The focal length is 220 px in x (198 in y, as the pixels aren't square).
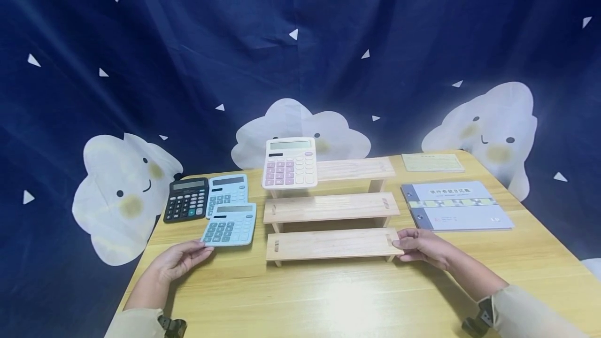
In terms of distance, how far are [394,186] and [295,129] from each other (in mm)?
351

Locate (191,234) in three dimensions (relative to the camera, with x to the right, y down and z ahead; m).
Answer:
(-0.299, 0.196, 0.593)

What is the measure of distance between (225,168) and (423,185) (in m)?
0.631

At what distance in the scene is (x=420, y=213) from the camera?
1.872 ft

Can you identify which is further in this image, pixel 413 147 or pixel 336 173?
pixel 413 147

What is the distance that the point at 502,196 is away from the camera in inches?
23.02

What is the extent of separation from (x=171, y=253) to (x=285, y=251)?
0.237 m

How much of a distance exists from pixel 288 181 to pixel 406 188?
1.236 feet

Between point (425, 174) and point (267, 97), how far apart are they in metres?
0.533

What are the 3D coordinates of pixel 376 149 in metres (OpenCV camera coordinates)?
(0.250, -0.072, 0.746)

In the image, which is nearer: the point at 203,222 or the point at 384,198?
the point at 384,198

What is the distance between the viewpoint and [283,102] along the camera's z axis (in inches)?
23.83

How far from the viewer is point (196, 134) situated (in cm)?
64.8

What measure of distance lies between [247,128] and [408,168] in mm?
524

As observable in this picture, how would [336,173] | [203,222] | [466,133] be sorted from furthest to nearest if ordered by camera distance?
[466,133], [203,222], [336,173]

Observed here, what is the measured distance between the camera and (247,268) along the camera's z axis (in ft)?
1.700

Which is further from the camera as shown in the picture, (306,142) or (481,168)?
(481,168)

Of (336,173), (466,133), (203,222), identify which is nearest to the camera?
(336,173)

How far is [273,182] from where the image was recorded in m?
0.466

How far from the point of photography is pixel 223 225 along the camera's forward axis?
558 millimetres

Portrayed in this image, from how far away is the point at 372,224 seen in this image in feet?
1.872

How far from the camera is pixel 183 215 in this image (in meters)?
0.632

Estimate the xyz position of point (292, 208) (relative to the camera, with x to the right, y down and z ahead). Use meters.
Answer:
(-0.024, 0.101, 0.499)
